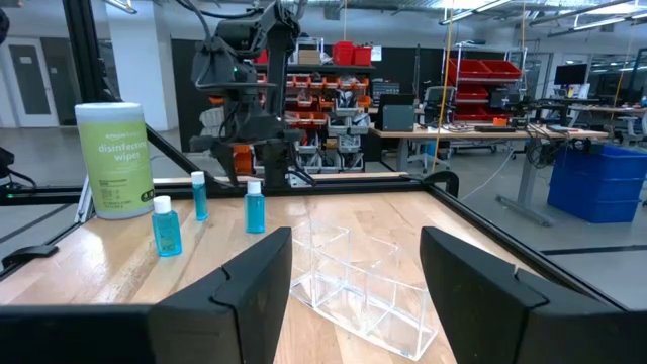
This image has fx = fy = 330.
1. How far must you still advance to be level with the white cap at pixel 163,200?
0.340 metres.
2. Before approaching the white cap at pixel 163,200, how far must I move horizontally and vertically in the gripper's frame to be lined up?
Left: 0.248 metres, down: 0.134 metres.
